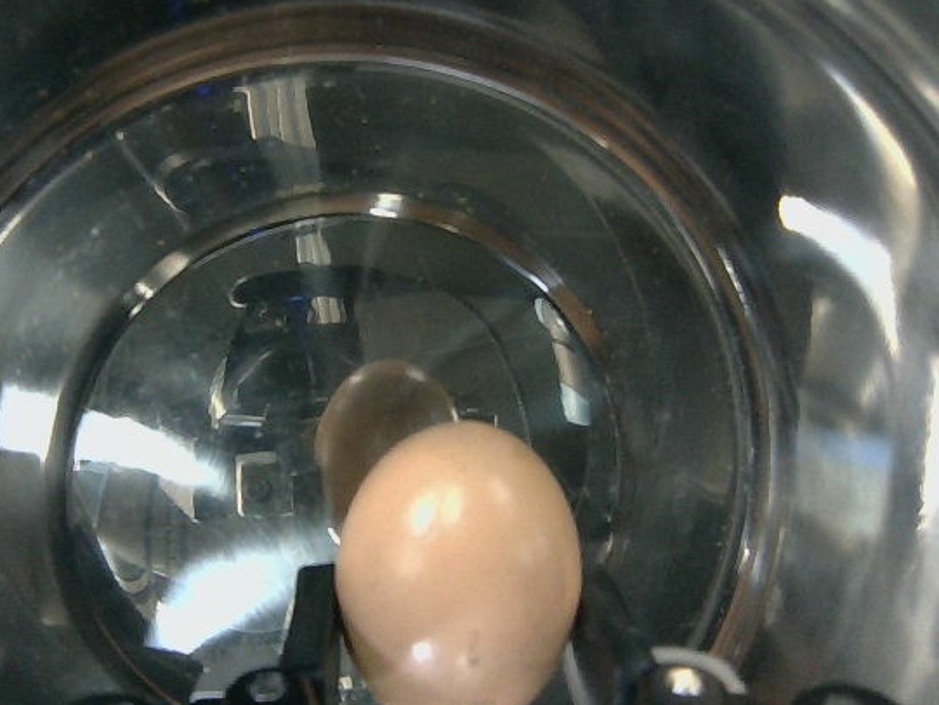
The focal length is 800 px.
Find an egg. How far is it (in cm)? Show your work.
Pixel: (459, 558)
Opposite edges: (338, 602), (578, 552)
Size in pixels = sqrt((578 - 338)^2 + (602 - 552)^2) = 245 px
Physical size: about 4.2 cm
Depth = focal length * physical size / size in pixels = 800 * 4.2 / 245 = 13.7 cm
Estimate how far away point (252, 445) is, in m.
0.18
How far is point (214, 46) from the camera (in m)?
0.15
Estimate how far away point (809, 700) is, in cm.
10.6
